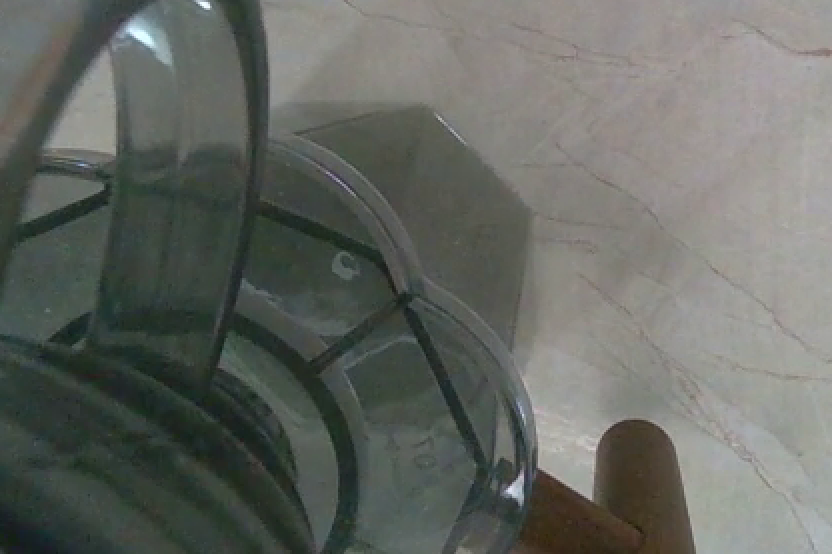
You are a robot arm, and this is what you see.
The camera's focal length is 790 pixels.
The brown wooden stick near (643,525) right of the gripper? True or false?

True

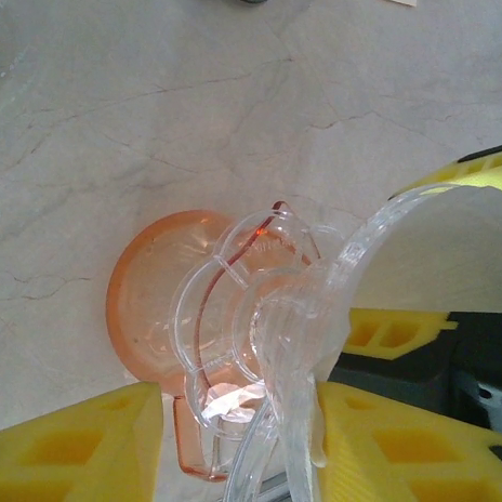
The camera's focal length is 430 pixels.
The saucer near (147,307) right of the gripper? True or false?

False

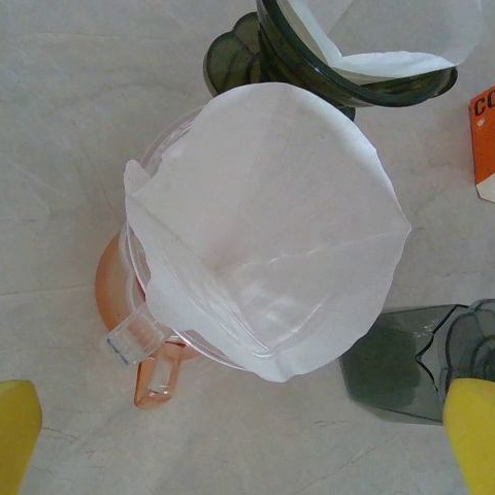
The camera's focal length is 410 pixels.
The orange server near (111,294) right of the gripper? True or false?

False

